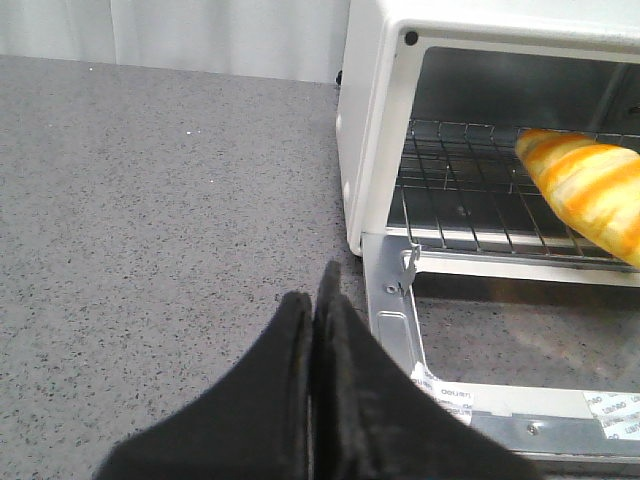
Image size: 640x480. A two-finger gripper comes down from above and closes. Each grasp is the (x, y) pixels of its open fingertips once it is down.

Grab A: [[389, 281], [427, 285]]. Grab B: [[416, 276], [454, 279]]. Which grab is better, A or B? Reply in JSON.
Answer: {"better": "A", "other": "finger_hits_object"}

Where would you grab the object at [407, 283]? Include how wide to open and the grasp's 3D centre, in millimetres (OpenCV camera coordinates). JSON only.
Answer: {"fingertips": [[383, 276], [431, 287]], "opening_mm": 32, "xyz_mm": [58, 43, 329]}

